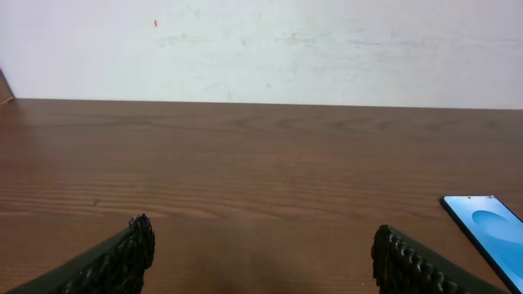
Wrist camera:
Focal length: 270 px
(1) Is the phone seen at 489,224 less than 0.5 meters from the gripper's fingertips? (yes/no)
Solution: yes
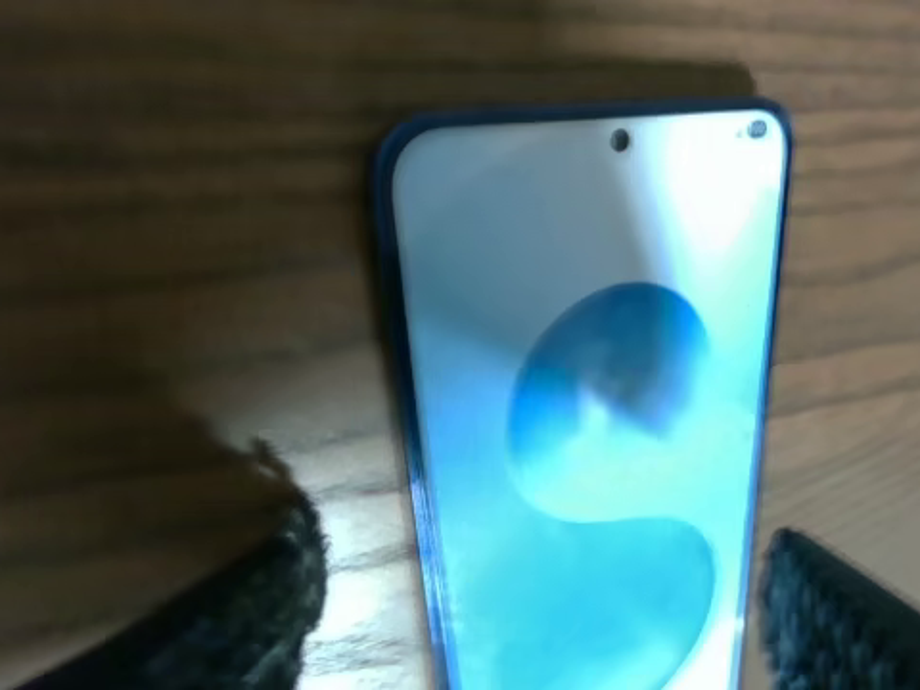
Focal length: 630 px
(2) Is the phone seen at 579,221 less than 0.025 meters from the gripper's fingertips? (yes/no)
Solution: no
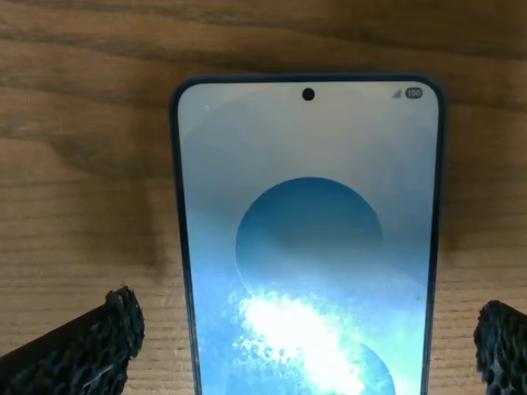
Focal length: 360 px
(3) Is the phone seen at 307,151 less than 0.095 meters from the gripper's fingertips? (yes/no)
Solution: yes
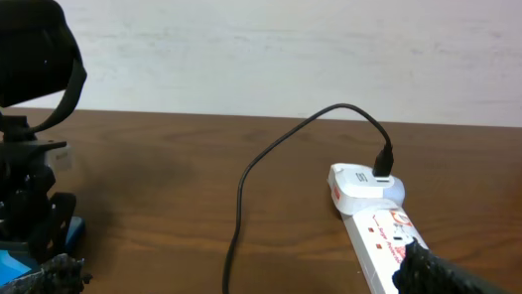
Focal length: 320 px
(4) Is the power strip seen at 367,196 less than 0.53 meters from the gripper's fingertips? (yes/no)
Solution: yes
